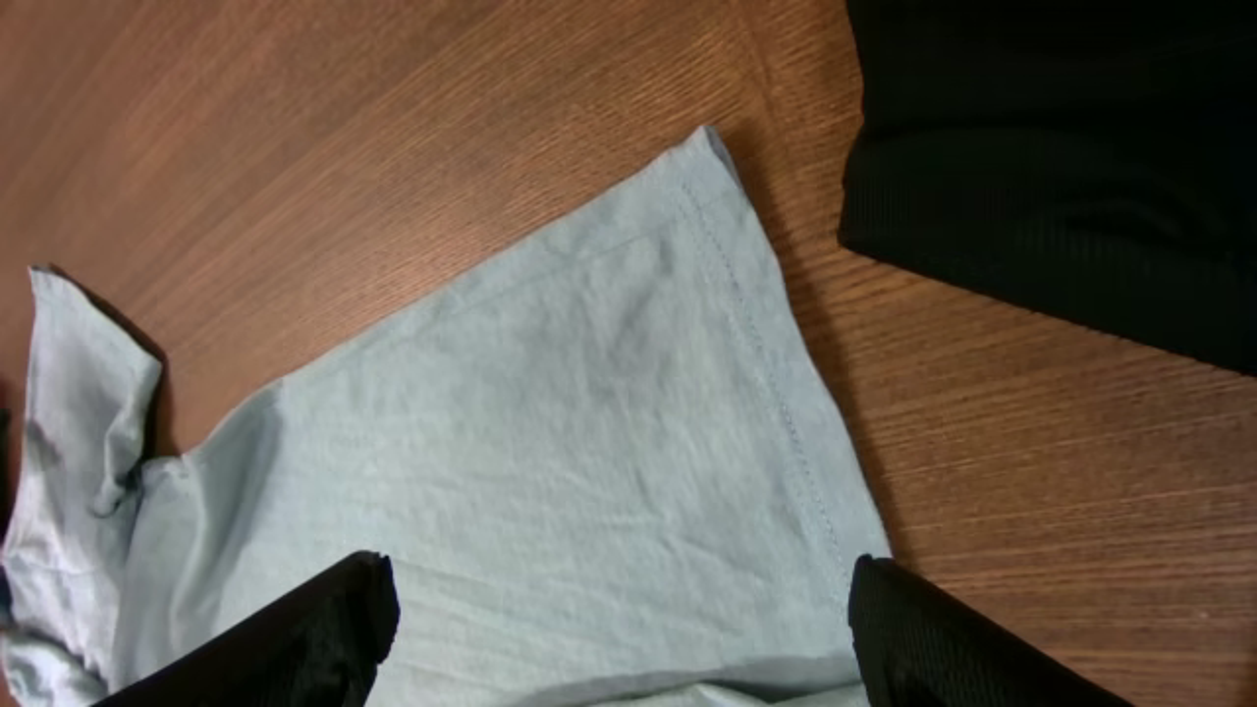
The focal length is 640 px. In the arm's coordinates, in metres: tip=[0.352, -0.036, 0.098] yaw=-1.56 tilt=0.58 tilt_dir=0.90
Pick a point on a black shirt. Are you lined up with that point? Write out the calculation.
Black shirt: at (1063, 136)
Spot straight below the gripper: (787, 443)
Offset right in the picture ≈ 0.065 m
Offset up in the picture ≈ 0.082 m
Picture right, in the arm's axes = (cos(yaw), sin(yaw)) = (cos(-1.56), sin(-1.56)) = (0.011, -1.000)
Picture up, in the arm's axes = (-sin(yaw), cos(yaw)) = (1.000, 0.011)
Move = offset right × picture right + offset up × picture up = 0.065 × (0.011, -1.000) + 0.082 × (1.000, 0.011) = (0.083, -0.064) m
Goal = tip + move = (0.352, -0.036) + (0.083, -0.064) = (0.435, -0.100) m
Distance to move = √(0.083² + (-0.064)²) = 0.105 m
Lined up (within 0.02 m)? 0.105 ≥ 0.02, so no
